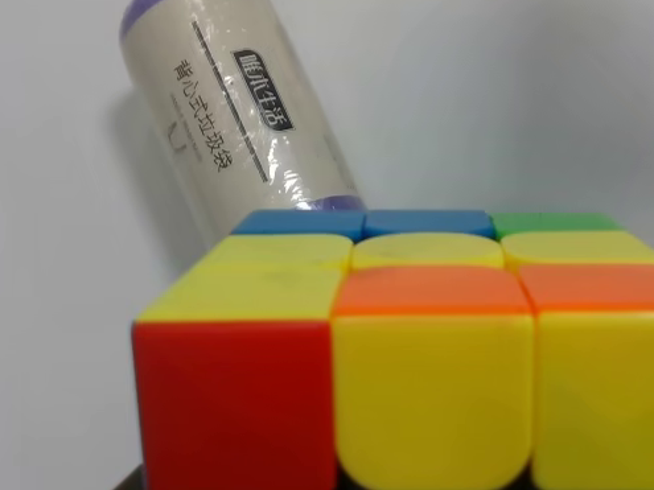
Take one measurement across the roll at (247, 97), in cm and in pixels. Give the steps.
Real size ≈ 5.6 cm
Edge pixels: (160, 138), (303, 71)
Size in pixels = √((303 − 160)² + (138 − 71)²) = 158 px
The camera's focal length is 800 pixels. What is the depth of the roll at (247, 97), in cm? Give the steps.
Distance = focal length × real size ÷ size in pixels = 800 × 5.6 ÷ 158 = 28.4 cm
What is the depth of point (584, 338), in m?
0.072
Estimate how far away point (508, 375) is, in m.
0.073
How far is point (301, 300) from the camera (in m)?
0.076
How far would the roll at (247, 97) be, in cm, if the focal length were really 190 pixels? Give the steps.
Distance = focal length × real size ÷ size in pixels = 190 × 5.6 ÷ 158 = 6.7 cm
